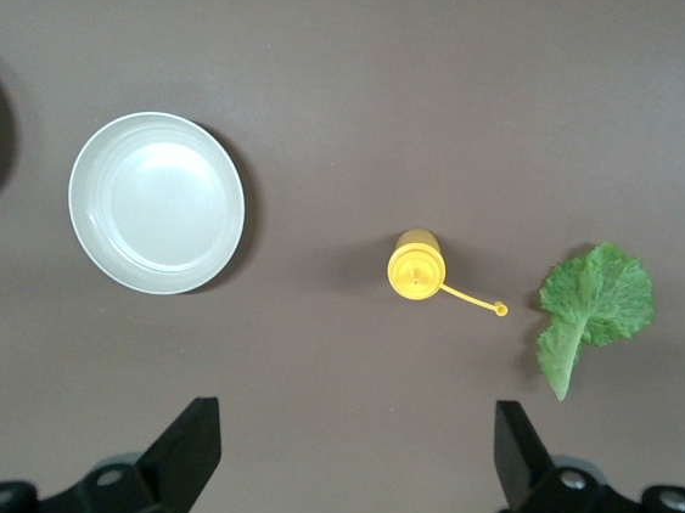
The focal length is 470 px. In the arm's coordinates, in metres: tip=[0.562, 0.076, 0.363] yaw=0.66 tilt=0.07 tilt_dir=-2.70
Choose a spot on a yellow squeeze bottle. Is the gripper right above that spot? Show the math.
Yellow squeeze bottle: pixel (417, 268)
Where the gripper would land: (395, 287)
Gap right in the picture ~ 0.019 m
Gap up in the picture ~ 0.017 m
Picture right, in the arm's axes = (cos(yaw), sin(yaw)) = (cos(0.66), sin(0.66)) = (0.790, 0.613)
Picture up, in the arm's axes = (-sin(yaw), cos(yaw)) = (-0.613, 0.790)
Move = gap right * picture right + gap up * picture up = 0.019 * (0.790, 0.613) + 0.017 * (-0.613, 0.790) = (0.005, 0.025) m
New position = tip + move = (0.562, 0.076) + (0.005, 0.025) = (0.567, 0.101) m
Distance to move = sqrt(0.005**2 + 0.025**2) = 0.025 m
Lined up (within 0.02 m)? 0.025 >= 0.02, so no
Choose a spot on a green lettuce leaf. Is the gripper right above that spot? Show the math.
Green lettuce leaf: pixel (596, 296)
Where the gripper would land: (395, 287)
Gap right in the picture ~ 0.207 m
Gap up in the picture ~ -0.035 m
Picture right, in the arm's axes = (cos(yaw), sin(yaw)) = (cos(0.66), sin(0.66)) = (0.790, 0.613)
Picture up, in the arm's axes = (-sin(yaw), cos(yaw)) = (-0.613, 0.790)
Move = gap right * picture right + gap up * picture up = 0.207 * (0.790, 0.613) + (-0.035) * (-0.613, 0.790) = (0.185, 0.099) m
New position = tip + move = (0.562, 0.076) + (0.185, 0.099) = (0.747, 0.175) m
Distance to move = sqrt(0.185**2 + 0.099**2) = 0.210 m
Lined up (within 0.02 m)? 0.210 >= 0.02, so no
